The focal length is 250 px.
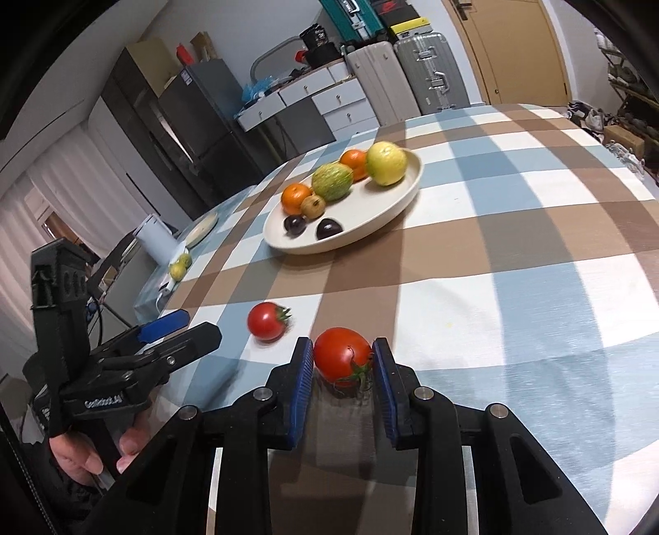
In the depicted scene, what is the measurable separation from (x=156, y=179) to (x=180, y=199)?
437mm

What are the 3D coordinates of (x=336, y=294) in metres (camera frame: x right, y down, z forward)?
(-0.004, 0.007, 0.200)

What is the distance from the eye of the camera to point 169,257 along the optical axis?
0.964m

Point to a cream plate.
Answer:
(394,198)

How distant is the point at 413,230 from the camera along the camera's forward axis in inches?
8.21

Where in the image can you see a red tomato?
[341, 355]

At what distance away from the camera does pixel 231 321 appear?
24.2 cm

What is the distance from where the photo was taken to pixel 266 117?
1.527 m

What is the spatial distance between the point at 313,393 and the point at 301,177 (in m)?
0.408

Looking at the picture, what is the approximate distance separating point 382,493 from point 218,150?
2.379 metres

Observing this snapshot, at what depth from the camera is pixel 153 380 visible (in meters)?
0.095

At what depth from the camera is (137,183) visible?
7.421ft

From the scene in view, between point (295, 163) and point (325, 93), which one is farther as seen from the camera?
point (325, 93)

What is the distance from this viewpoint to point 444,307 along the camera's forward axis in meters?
0.149

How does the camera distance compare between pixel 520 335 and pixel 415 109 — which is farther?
pixel 415 109

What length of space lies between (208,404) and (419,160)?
1.013 feet

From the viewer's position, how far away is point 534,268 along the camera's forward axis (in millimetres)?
131

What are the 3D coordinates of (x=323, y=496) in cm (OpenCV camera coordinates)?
(-1.0, 11.4, 10.1)
